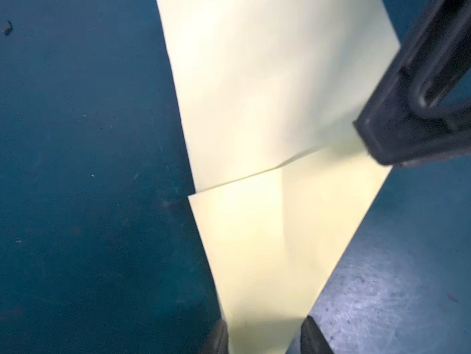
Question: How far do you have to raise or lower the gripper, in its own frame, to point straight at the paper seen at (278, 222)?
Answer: 2.2 centimeters up.

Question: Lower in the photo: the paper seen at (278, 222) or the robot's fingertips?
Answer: The robot's fingertips.

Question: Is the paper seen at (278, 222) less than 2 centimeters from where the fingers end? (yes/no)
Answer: No.

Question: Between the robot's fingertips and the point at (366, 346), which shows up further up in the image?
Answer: The robot's fingertips.

